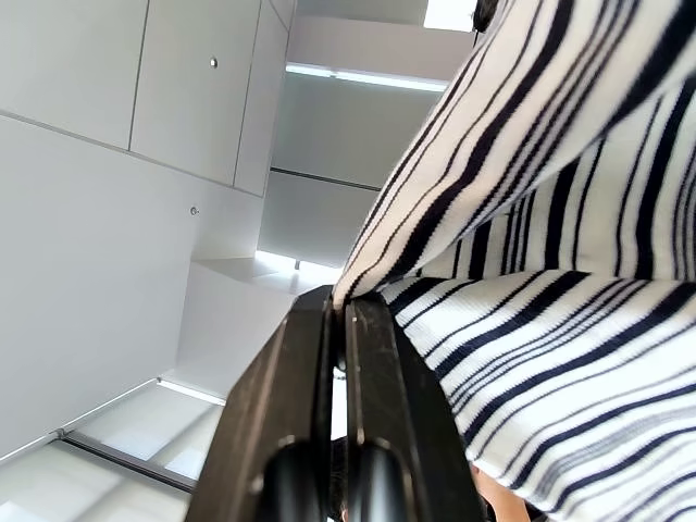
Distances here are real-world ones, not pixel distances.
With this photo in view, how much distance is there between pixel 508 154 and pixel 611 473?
9.4 cm

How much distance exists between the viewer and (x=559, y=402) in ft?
0.31

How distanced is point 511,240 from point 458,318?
30mm

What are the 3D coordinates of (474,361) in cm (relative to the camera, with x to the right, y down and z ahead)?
(3.8, 2.5, 10.1)

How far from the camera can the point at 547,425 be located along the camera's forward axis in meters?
0.10

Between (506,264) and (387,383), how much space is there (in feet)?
0.20

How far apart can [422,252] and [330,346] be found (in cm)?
3.3

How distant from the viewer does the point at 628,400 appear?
9.2 centimetres

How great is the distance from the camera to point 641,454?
0.09 m

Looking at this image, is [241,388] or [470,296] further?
[470,296]

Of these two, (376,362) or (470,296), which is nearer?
(376,362)

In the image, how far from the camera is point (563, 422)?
96 mm

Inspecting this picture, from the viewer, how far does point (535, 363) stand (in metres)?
0.10

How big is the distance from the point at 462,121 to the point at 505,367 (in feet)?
0.23

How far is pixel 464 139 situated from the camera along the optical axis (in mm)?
85

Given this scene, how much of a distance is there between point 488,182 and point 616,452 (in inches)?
3.31

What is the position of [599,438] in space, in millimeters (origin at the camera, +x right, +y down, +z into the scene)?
(70, 45, 93)

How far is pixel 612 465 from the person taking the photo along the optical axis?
0.09 meters

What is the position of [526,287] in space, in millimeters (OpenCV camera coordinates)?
(51, 2, 95)

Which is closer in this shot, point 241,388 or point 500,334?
point 241,388

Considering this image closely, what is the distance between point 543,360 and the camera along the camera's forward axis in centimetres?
9.4
